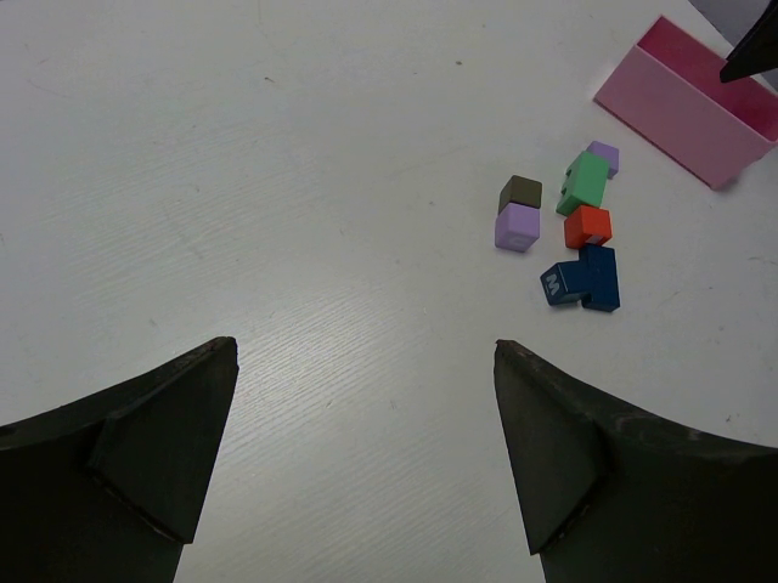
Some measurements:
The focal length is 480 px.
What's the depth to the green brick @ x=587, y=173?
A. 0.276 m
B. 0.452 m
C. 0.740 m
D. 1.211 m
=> B
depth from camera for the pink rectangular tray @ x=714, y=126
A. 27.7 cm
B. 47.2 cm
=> B
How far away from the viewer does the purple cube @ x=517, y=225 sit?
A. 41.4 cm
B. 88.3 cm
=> A
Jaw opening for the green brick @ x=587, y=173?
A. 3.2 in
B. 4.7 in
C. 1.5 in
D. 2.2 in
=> C
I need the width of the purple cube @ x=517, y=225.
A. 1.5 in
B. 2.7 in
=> A
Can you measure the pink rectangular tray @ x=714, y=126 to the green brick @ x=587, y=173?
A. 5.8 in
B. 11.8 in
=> A
